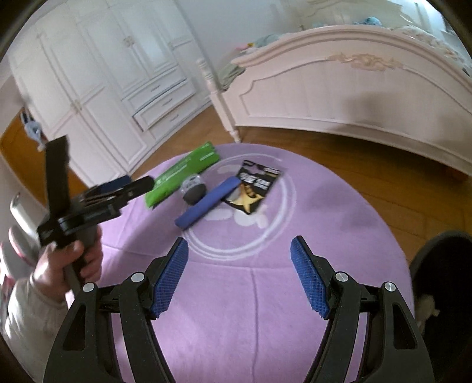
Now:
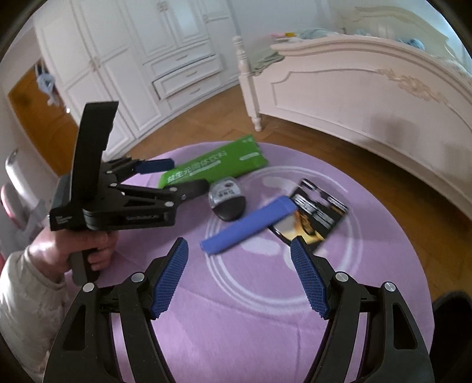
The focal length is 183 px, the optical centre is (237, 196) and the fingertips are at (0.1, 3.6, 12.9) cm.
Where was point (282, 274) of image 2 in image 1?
[235, 230]
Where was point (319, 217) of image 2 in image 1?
[258, 183]
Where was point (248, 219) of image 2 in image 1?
[207, 198]
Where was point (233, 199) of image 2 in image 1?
[196, 186]
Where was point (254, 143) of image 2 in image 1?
[210, 146]
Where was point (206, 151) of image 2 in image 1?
[176, 161]
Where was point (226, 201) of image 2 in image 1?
[190, 190]
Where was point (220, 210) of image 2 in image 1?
[188, 197]
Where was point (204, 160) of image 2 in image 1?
[175, 167]
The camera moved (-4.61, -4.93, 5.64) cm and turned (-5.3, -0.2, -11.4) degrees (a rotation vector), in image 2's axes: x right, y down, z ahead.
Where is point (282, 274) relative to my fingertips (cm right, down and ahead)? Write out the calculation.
In image 1: (235, 230)
Lens distortion: too large to triangulate
Depth ≈ 14.1 cm
Right of the camera ≈ 3.8 cm
Down from the camera ≈ 6.6 cm
From the fingertips = (right, down, depth) − fingertips = (3.8, 6.6, 14.1) − (0.1, 3.6, 12.9) = (3.7, 3.0, 1.2) cm
Is that point where the fingertips would close? no
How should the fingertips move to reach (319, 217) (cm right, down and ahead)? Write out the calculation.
In image 1: (258, 183)
Lens distortion: too large to triangulate
Depth ≈ 15.8 cm
Right of the camera ≈ 7.6 cm
Down from the camera ≈ 1.9 cm
From the fingertips = (right, down, depth) − fingertips = (7.6, 1.9, 15.8) − (0.1, 3.6, 12.9) = (7.5, -1.7, 2.9) cm
Is that point where the fingertips would close? no
